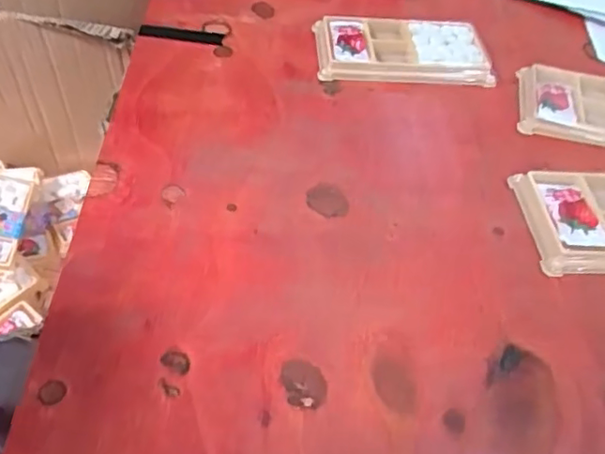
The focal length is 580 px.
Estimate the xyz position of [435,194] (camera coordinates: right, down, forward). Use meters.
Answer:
(0.085, -0.021, 0.373)

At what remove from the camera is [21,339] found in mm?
348

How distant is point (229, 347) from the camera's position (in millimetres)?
287

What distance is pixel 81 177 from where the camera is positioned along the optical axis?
0.711m

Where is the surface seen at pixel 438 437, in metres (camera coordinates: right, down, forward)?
(0.062, 0.097, 0.267)

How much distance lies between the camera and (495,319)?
31.4 cm

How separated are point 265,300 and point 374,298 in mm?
61

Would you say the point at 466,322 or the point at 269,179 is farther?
the point at 269,179

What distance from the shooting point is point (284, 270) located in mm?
323

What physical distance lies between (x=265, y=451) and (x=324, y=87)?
0.282 meters

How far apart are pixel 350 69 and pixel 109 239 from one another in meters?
0.232

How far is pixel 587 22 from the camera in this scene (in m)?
0.537

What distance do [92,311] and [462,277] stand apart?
201mm

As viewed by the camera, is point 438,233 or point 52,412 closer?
point 52,412

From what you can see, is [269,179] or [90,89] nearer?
[269,179]

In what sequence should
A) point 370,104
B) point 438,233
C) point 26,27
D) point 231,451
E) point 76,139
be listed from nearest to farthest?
point 231,451, point 438,233, point 370,104, point 26,27, point 76,139

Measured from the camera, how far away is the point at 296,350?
0.946 feet

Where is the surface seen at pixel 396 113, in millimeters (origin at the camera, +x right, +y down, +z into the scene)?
(68, -82, 421)

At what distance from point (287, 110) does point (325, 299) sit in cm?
16.7

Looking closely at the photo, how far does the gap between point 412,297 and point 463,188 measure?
9.7 centimetres

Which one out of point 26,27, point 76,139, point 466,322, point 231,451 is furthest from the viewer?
point 76,139

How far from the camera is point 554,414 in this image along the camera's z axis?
0.282 m

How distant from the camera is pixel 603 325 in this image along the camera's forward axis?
314 millimetres
